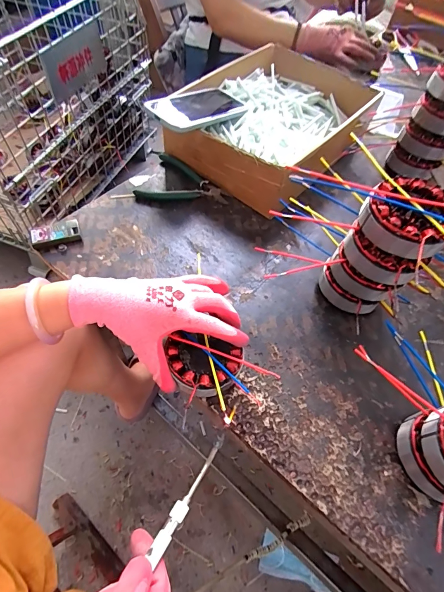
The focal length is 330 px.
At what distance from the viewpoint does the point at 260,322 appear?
430 mm

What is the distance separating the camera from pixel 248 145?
0.530 m

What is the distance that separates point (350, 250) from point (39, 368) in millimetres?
375

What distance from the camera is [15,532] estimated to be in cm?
34.3

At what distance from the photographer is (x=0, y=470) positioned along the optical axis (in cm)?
34.5

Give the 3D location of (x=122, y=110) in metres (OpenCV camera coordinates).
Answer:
(-0.368, -0.673, 1.228)

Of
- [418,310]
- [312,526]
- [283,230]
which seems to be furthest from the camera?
[312,526]

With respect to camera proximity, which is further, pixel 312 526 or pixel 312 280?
pixel 312 526

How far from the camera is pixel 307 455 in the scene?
1.126 ft

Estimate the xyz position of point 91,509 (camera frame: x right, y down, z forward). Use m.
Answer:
(-0.314, 0.513, 0.739)

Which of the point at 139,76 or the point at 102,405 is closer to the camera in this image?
the point at 102,405

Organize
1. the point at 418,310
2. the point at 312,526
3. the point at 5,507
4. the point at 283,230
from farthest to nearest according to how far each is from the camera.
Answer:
1. the point at 312,526
2. the point at 283,230
3. the point at 418,310
4. the point at 5,507

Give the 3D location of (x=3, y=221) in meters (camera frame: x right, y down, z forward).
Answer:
(-0.678, -0.230, 0.995)

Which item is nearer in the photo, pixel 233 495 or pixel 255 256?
pixel 255 256

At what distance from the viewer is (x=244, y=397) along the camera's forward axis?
371mm

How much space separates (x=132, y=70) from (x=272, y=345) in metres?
1.227

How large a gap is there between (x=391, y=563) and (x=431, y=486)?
0.080 metres

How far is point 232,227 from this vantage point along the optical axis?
1.696 ft

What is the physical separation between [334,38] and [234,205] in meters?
0.536

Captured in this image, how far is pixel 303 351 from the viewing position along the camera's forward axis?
16.27 inches

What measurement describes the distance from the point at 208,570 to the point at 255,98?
97.6cm

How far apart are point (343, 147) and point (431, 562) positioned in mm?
585

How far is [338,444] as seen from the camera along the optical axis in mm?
354
